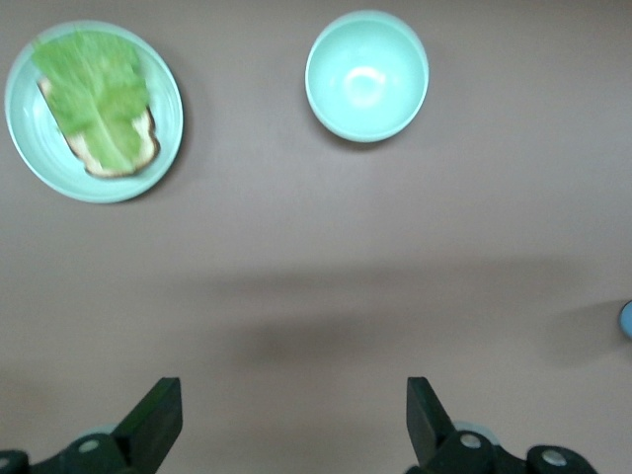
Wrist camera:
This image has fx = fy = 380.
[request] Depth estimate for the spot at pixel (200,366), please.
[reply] Looks like 0.503 m.
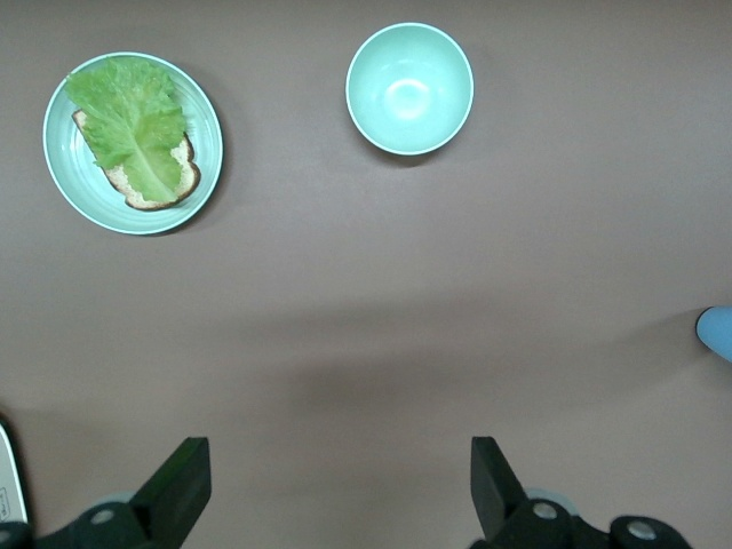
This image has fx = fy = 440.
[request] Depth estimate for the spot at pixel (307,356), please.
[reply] Looks like 0.557 m.
